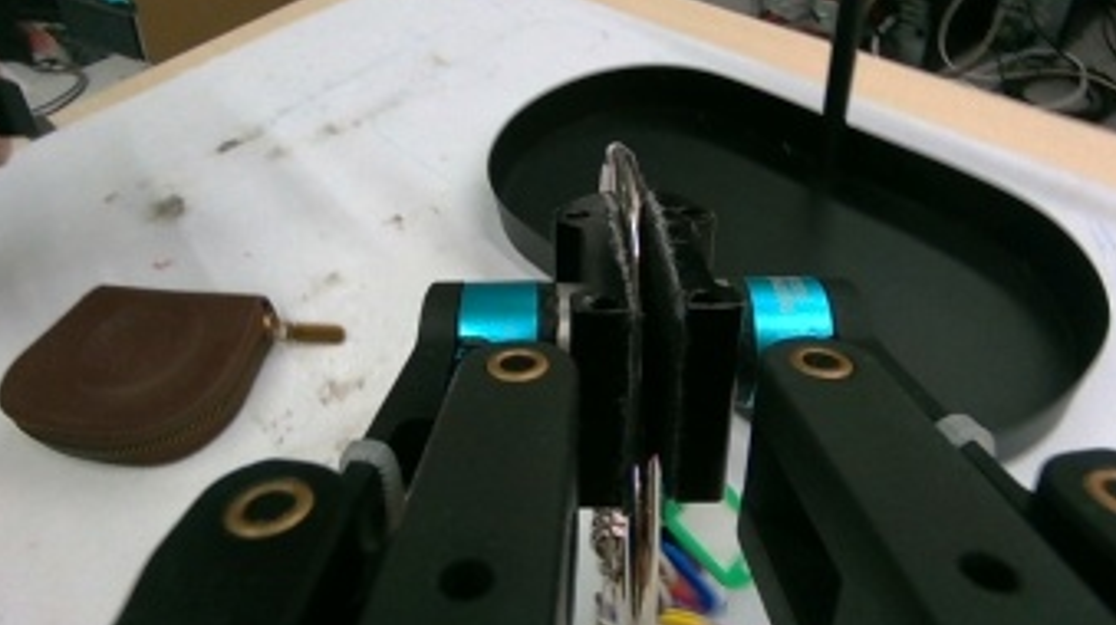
Question: The black oval tray at (979, 284) is where the wallet at (126, 386) has to end up. Which way does it move, left or right?
Answer: Right

Question: Please say whether the wallet at (126, 386) is narrow enough for gripper fingers that open to 80mm. Yes or no?
Answer: No

